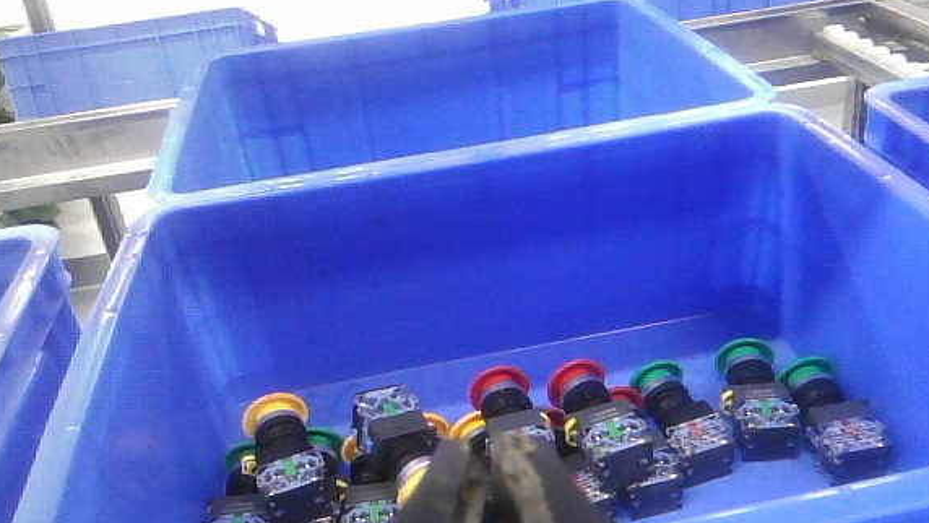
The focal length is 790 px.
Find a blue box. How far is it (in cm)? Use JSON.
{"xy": [335, 104], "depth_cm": 79.3}
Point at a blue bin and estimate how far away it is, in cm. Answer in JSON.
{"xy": [423, 272], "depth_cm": 54.0}
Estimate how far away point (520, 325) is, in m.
0.581
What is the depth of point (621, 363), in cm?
57.2
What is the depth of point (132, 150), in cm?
111.1
